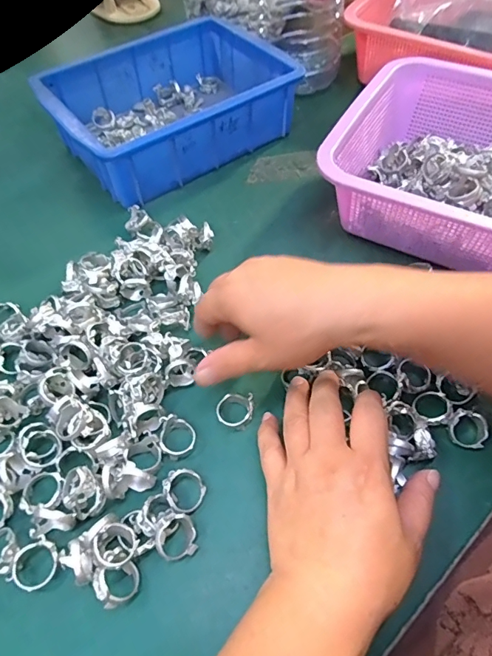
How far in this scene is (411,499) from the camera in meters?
0.246

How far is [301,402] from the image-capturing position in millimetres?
274

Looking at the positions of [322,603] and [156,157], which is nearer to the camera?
[322,603]

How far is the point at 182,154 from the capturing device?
1.389 feet

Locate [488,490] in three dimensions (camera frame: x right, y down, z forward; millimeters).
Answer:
(159, 107, 279)

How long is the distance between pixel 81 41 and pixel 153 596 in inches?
29.43

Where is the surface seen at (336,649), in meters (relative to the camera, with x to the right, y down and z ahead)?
(0.040, 0.142, 0.188)

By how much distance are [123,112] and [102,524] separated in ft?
1.486

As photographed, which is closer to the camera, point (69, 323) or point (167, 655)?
point (167, 655)

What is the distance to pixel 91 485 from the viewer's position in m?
0.267

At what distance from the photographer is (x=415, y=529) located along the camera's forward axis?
0.232 metres

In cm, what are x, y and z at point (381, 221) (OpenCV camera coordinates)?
(11.5, -9.0, 36.1)

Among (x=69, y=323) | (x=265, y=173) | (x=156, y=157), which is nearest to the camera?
(x=69, y=323)

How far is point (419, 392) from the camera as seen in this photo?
0.311 metres

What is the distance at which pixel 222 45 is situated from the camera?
514 millimetres

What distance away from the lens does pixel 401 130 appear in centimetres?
45.5

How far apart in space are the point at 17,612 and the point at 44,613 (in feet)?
0.050

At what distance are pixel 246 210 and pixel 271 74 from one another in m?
0.172

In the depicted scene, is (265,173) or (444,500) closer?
(444,500)

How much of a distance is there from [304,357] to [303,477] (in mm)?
66

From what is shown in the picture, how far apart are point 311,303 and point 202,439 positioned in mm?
133

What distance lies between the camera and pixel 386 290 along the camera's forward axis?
0.222 metres

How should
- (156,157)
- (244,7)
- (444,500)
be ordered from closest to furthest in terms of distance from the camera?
(444,500) < (156,157) < (244,7)
